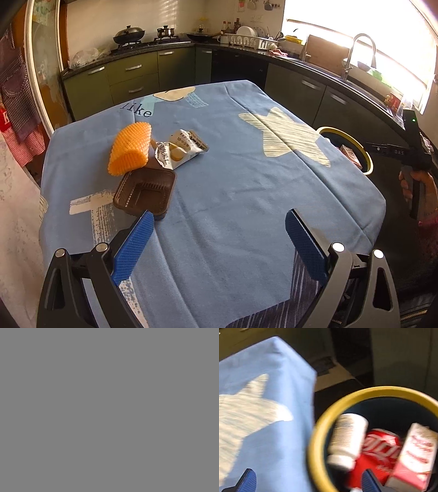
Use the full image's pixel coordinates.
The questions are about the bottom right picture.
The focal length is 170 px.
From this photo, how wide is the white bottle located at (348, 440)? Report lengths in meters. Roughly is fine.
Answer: 0.05 m
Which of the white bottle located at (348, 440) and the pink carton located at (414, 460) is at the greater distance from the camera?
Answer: the white bottle
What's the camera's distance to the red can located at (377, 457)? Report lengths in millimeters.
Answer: 248 mm
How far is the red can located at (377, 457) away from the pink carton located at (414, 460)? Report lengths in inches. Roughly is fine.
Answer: 2 in
